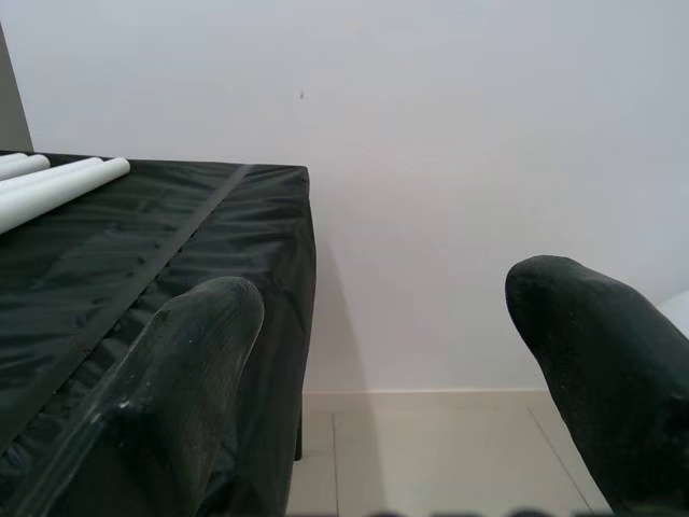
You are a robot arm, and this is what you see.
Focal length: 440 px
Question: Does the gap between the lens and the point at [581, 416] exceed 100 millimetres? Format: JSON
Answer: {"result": false}

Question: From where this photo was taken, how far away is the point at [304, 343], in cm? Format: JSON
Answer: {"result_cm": 31.7}

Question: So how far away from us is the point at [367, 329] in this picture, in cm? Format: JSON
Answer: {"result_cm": 87.7}

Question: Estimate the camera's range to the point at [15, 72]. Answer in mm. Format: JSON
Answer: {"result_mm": 670}

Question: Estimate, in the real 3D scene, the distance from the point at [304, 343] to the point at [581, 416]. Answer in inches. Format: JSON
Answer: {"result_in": 10.1}

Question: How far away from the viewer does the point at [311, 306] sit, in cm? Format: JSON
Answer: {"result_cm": 37.5}

